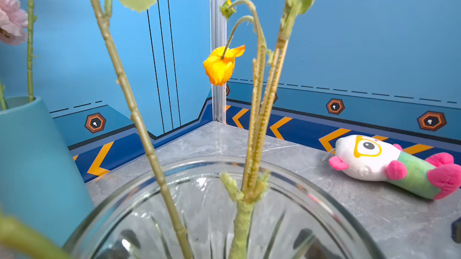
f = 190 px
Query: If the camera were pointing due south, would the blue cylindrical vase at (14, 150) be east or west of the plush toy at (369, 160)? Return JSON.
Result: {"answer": "east"}
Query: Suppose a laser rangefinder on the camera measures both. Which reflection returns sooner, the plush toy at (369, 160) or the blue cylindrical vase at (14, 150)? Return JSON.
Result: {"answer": "the blue cylindrical vase"}
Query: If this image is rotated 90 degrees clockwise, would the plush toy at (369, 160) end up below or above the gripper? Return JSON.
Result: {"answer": "below"}
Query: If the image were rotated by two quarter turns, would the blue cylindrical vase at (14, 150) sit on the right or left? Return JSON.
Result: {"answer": "right"}
